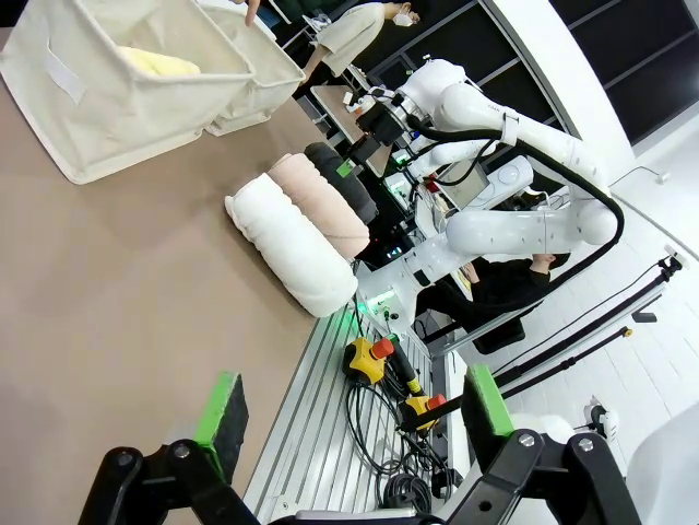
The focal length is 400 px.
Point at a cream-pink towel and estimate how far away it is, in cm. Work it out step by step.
Location: (319, 201)
Edge pixels: (281, 159), (362, 248)
Size in the image = √((362 - 281)² + (248 - 159)²) = 120 px
True size ≈ 20.7 cm
Depth = focal length · true size / size in the image = 400 · 20.7 / 120 = 69.0 cm
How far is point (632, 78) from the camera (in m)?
3.549
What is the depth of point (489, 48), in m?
3.978
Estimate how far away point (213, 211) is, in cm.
49.2
